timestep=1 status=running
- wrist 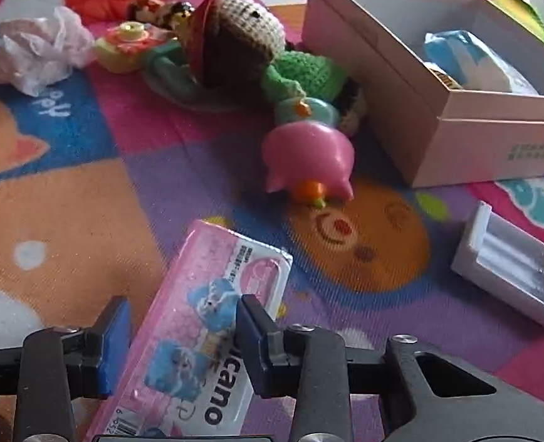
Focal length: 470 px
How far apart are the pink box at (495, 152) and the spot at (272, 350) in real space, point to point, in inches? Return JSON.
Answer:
{"value_in": 9.1}
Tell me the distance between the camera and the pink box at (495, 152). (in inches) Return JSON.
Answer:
{"value_in": 10.8}
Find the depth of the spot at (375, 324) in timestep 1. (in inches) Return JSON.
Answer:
{"value_in": 8.2}
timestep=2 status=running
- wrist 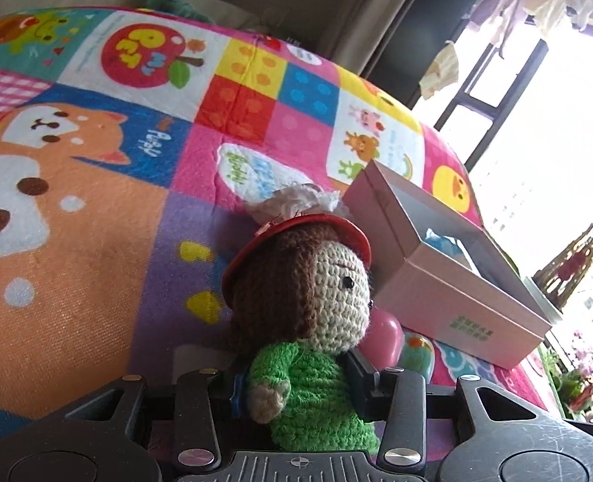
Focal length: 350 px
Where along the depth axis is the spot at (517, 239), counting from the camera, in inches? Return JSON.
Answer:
{"value_in": 87.8}
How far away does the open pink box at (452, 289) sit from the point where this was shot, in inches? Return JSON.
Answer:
{"value_in": 9.3}
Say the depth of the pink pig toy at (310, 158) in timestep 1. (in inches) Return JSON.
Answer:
{"value_in": 9.4}
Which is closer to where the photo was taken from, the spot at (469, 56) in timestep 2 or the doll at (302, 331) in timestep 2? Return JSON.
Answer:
{"value": "doll at (302, 331) in timestep 2"}
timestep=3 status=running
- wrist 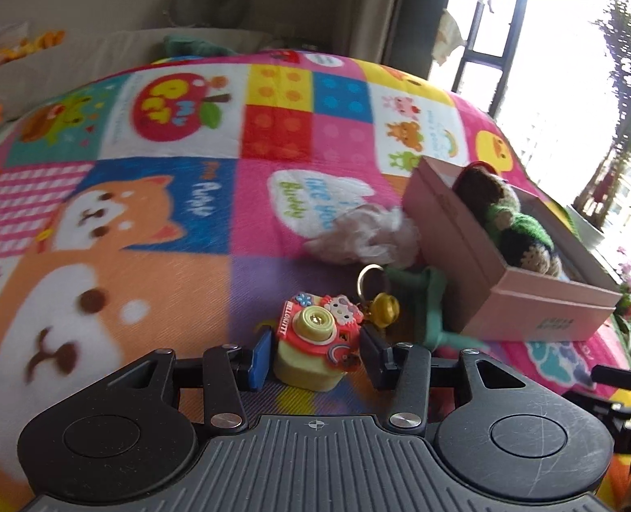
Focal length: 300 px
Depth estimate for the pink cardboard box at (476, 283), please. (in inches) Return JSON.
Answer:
{"value_in": 7.3}
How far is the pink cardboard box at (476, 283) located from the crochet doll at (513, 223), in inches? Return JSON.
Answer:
{"value_in": 2.1}
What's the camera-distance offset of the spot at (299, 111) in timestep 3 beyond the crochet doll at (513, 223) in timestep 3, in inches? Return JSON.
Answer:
{"value_in": 8.9}
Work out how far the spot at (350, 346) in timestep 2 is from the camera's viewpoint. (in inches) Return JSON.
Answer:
{"value_in": 5.0}
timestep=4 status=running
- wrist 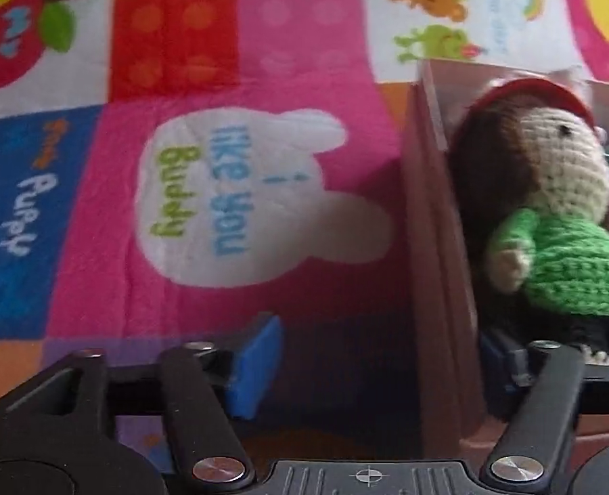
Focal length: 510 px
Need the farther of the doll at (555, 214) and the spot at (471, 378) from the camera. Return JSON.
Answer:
{"value": "doll at (555, 214)"}
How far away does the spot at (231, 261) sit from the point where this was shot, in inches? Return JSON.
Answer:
{"value_in": 9.5}
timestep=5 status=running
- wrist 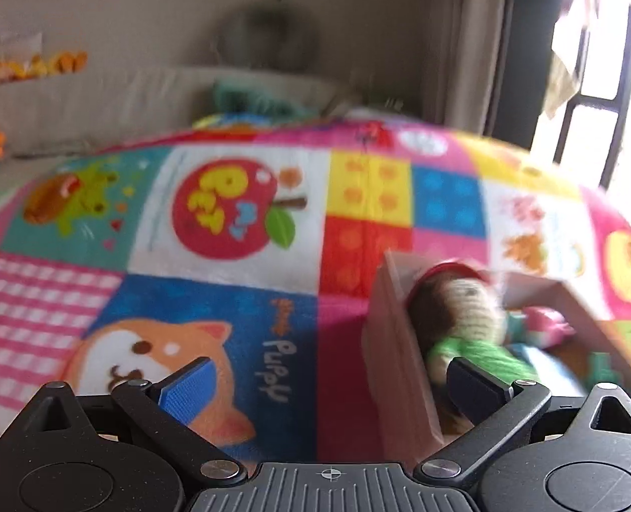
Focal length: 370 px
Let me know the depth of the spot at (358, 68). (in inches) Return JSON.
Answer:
{"value_in": 45.3}
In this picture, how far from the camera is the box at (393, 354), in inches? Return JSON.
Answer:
{"value_in": 8.8}
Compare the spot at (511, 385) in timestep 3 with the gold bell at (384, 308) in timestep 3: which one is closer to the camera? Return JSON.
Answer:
{"value": "spot at (511, 385) in timestep 3"}
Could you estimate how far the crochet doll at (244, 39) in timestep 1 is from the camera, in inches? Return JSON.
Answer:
{"value_in": 10.6}
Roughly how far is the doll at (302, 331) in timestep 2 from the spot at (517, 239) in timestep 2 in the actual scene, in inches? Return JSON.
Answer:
{"value_in": 105.2}
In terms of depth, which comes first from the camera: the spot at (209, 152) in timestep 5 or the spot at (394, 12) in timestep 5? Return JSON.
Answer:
{"value": "spot at (209, 152) in timestep 5"}
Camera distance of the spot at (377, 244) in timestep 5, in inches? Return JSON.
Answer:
{"value_in": 15.7}
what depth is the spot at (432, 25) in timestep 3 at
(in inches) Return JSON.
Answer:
{"value_in": 32.9}
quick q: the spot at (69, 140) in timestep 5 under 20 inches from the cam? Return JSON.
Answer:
{"value": false}
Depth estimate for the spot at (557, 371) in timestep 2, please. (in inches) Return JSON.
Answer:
{"value_in": 50.2}
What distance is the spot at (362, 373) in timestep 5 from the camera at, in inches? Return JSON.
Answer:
{"value_in": 10.8}
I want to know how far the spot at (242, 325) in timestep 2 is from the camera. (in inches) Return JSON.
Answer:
{"value_in": 5.1}
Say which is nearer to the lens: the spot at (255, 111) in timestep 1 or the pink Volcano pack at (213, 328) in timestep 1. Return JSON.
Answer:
{"value": "pink Volcano pack at (213, 328) in timestep 1"}
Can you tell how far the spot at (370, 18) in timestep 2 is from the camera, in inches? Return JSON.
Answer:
{"value_in": 31.9}
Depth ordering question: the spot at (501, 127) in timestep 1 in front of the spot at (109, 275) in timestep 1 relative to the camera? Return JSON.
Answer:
{"value": false}
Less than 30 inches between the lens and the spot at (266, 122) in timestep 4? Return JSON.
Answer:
{"value": true}
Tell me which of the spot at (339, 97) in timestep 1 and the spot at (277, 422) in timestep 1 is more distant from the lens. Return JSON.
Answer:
{"value": "spot at (339, 97) in timestep 1"}
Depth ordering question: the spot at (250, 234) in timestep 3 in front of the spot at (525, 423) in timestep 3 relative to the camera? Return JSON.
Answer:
{"value": false}
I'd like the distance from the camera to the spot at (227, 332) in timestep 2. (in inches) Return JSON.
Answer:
{"value_in": 6.9}
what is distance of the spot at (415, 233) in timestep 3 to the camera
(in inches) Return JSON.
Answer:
{"value_in": 9.2}
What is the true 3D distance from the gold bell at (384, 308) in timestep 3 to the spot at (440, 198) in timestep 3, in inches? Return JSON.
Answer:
{"value_in": 5.2}
